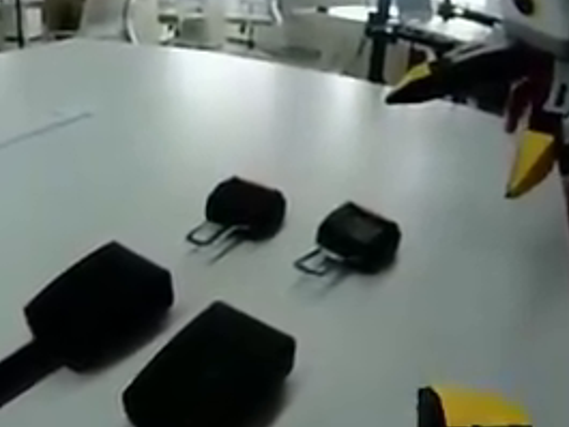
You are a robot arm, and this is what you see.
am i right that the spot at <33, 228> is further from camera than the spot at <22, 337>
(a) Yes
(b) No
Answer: (a) Yes
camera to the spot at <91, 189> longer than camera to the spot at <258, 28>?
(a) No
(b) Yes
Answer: (a) No
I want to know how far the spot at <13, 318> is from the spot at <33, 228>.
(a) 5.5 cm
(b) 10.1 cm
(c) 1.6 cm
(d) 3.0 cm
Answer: (b) 10.1 cm
